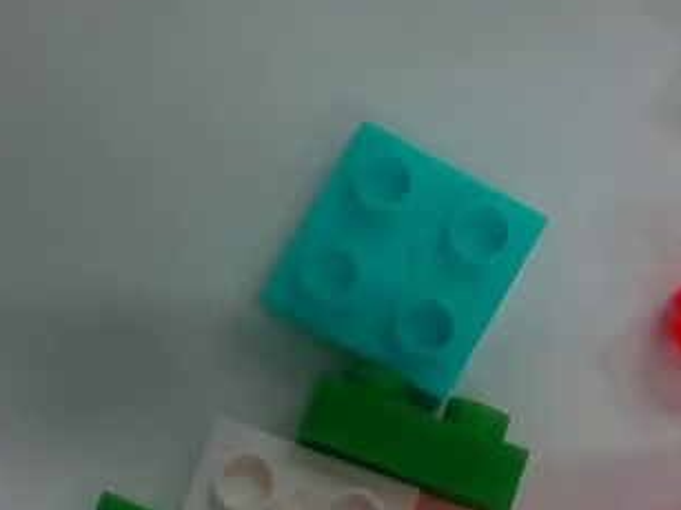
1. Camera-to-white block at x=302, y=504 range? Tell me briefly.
About 189 mm.
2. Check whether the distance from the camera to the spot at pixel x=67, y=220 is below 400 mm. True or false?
True.
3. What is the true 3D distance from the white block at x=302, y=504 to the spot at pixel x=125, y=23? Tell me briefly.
About 79 mm apart.
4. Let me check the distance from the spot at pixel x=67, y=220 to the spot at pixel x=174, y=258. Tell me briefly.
approx 17 mm
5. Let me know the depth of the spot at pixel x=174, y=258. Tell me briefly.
Maybe 203 mm.
